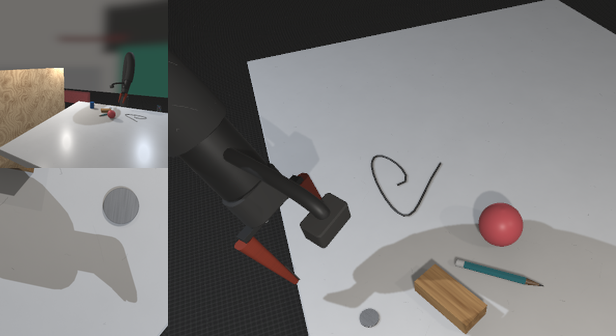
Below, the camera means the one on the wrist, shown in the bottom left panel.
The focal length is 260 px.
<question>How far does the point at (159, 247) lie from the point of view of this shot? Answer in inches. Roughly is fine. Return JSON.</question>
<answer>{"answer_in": 6}</answer>
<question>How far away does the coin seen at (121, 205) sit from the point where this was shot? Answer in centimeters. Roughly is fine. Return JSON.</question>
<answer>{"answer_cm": 17}</answer>
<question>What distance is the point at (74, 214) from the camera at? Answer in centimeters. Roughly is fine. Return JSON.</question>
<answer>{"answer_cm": 18}</answer>
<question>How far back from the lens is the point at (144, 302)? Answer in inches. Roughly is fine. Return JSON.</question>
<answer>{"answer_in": 7}</answer>
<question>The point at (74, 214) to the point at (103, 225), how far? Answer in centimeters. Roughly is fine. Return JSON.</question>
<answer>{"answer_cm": 2}</answer>
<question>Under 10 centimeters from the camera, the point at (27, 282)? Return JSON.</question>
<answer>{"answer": false}</answer>
